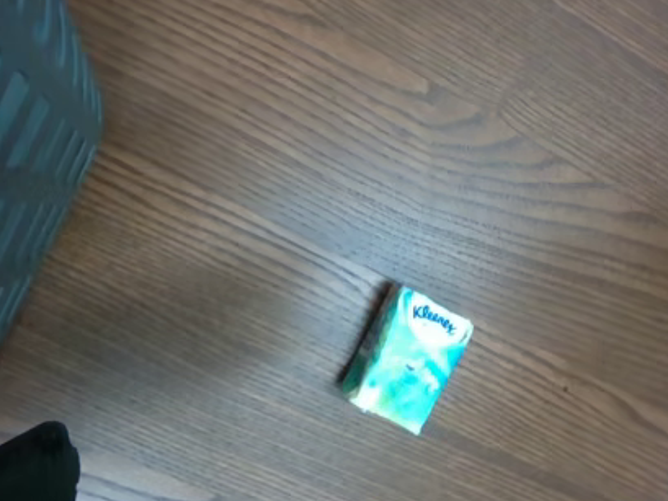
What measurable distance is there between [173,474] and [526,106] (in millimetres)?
317

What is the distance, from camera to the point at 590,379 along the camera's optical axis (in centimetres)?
35.5

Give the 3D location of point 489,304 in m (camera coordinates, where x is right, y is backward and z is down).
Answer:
(0.101, -0.342, 0.035)

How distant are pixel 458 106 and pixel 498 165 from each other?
4.6 centimetres

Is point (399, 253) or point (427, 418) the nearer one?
point (427, 418)

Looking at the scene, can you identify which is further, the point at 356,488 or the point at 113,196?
the point at 356,488

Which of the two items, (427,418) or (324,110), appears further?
(324,110)

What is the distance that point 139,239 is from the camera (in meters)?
0.306

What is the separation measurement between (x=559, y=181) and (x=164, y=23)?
0.264m

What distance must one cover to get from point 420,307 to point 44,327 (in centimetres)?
21.2

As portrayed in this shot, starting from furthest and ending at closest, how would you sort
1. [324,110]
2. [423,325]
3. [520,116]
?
[520,116] > [324,110] > [423,325]

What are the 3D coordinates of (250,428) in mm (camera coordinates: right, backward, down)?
(-50, -317, 107)

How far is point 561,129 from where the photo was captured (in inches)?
13.78

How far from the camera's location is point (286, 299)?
1.050ft

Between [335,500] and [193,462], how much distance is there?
9.1 centimetres

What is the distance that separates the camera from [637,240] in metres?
0.361

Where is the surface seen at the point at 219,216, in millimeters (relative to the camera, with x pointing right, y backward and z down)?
(-67, -313, -20)

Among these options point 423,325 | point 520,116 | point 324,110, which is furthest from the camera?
point 520,116

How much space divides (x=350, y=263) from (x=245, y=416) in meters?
0.112

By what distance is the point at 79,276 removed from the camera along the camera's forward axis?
301 mm

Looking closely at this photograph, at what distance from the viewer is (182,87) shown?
30.9 cm

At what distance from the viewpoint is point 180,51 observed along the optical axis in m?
0.309

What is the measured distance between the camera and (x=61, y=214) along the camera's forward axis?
0.277 meters
